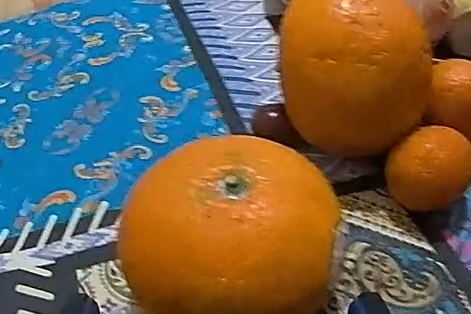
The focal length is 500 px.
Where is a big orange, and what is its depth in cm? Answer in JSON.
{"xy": [229, 238], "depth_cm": 11.6}
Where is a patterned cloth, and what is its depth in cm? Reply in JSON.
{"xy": [14, 108], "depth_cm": 22.6}
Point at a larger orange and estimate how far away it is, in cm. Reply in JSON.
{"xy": [352, 64], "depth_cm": 15.1}
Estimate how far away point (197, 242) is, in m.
0.117
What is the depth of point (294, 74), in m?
0.165
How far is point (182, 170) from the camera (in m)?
0.130
